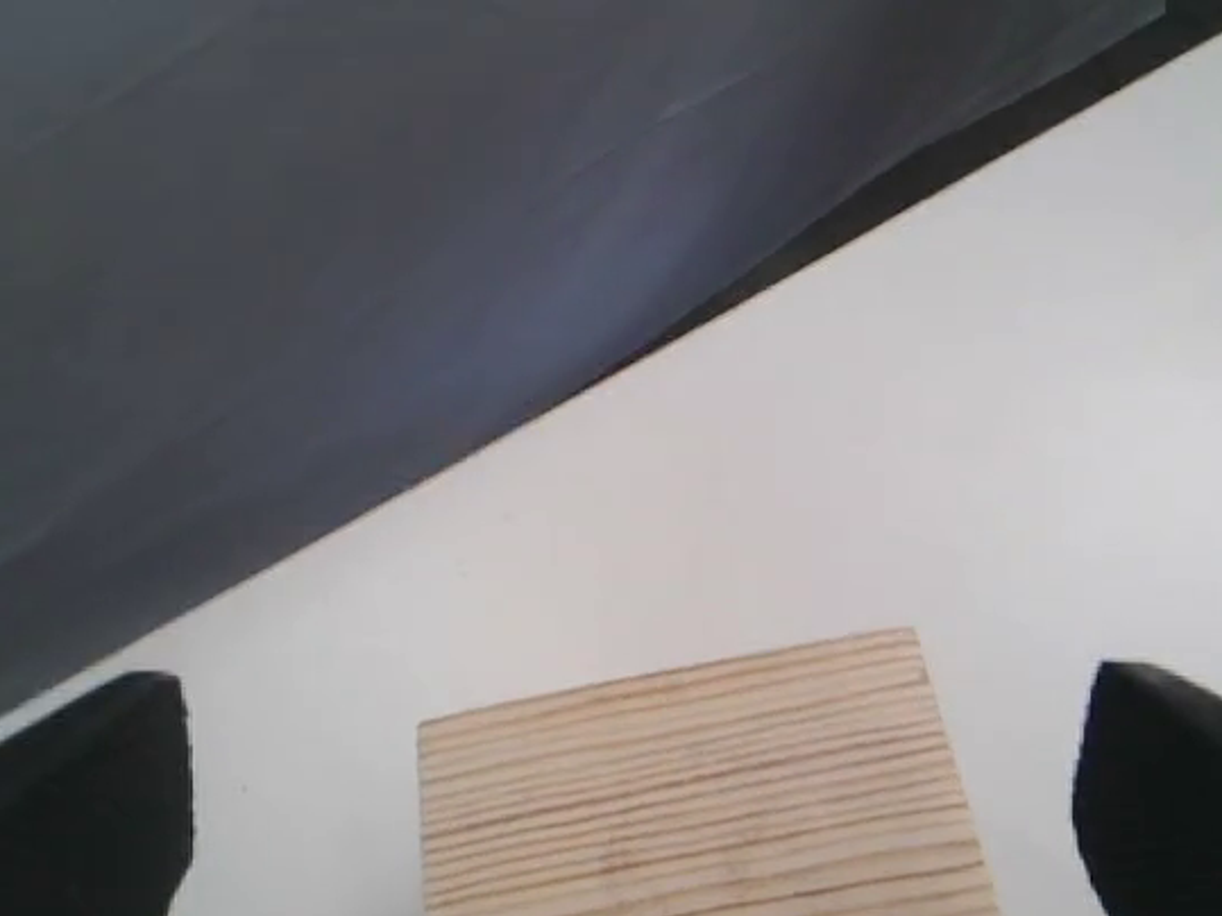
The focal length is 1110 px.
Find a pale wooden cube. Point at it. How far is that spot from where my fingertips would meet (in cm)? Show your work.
Where the fingertips would meet: pixel (641, 791), depth ≈ 12.0 cm
Pale wooden cube: pixel (708, 874), depth ≈ 15.9 cm
Ahead = object depth - fingertip depth = 15.9 - 12.0 = 3.9 cm
Right of the fingertips ≈ 1.0 cm
Down from the fingertips ≈ 2.2 cm
Distance = sqrt(ahead^2 + right^2 + down^2) = sqrt(3.9^2 + 1.0^2 + 2.2^2) = 4.6 cm
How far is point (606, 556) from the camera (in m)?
0.281
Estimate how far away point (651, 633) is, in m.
0.269
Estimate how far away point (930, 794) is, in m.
0.159
